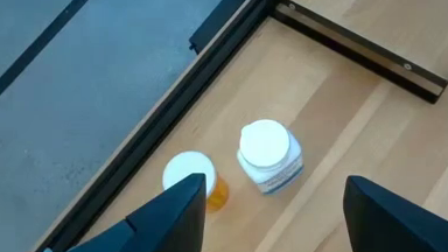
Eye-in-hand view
Question: Give the horizontal offset in the image from the fingertips to the orange white-capped bottle seen at (x=181, y=165).
Answer: left: 6.2 cm

Question: How far must the end effector move forward until its tips are level with the orange white-capped bottle seen at (x=181, y=165)?
Answer: 19.0 cm

Question: What's the camera's distance to the white bottle seen at (x=266, y=153)?
Answer: 28.9 cm

